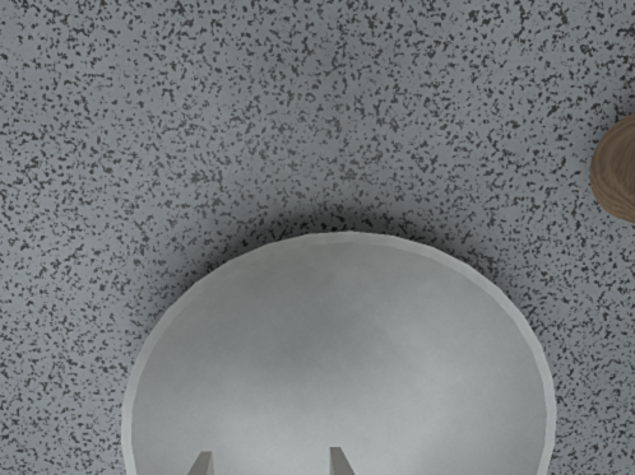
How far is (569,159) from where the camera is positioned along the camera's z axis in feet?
0.58

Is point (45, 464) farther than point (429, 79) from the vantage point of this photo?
Yes

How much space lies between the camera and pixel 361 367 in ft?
0.61

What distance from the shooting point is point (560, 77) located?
17.1 centimetres

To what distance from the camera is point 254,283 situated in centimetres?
16.3

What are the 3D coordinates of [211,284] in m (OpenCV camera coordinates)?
(-0.030, 0.013, 0.149)

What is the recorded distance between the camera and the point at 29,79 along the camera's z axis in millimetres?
161

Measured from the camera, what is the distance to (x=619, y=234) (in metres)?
0.18

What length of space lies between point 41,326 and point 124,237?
1.71 inches

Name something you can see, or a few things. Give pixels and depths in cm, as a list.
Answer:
- bowl (352, 381): 18.6 cm

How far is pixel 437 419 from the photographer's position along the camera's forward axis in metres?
0.19

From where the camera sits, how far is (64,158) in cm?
16.7

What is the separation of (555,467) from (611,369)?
1.69 inches

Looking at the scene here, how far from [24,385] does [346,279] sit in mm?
118

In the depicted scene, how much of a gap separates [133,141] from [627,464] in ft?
0.69

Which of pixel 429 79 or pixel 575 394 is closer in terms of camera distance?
pixel 429 79

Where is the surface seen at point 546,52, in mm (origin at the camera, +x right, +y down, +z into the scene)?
(69, -56, 169)
